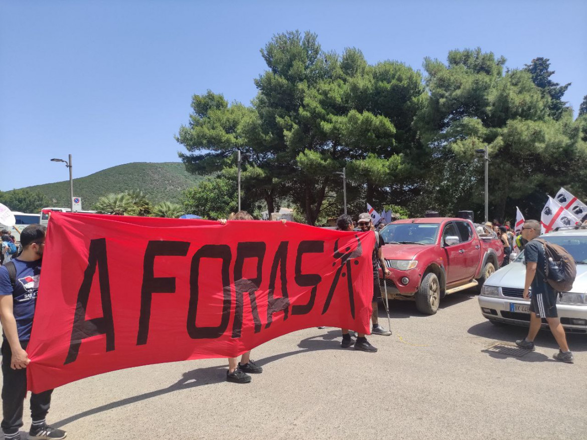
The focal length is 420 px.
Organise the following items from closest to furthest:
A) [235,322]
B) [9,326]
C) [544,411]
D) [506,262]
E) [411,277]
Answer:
[9,326]
[544,411]
[235,322]
[411,277]
[506,262]

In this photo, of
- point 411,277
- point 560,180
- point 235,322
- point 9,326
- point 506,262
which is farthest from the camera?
point 560,180

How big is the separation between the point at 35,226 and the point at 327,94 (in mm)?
30939

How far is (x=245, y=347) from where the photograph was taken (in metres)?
4.64

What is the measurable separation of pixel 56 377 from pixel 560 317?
597 centimetres

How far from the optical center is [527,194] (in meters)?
28.2

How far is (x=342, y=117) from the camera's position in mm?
30391

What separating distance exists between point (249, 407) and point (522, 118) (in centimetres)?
2986

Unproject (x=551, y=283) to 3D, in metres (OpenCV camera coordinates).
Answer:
(3.20, 0.79, 5.23)

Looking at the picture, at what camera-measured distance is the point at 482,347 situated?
5.93 m

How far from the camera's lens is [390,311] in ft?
27.8

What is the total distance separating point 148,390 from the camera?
4.49 meters

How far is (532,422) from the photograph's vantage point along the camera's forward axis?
11.9 feet

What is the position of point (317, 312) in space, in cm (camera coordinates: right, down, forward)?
(31, 122, 556)

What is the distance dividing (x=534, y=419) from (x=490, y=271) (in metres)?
7.72

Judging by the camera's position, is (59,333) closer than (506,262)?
Yes

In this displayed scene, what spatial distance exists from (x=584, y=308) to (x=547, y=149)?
81.5 feet

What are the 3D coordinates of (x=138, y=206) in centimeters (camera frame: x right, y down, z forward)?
(-1417, -126, 3866)

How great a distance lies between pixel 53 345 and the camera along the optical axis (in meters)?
3.36

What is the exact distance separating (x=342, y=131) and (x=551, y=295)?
25637 mm

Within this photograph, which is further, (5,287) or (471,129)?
(471,129)

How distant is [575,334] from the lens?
608 cm

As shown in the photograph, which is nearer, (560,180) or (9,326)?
(9,326)
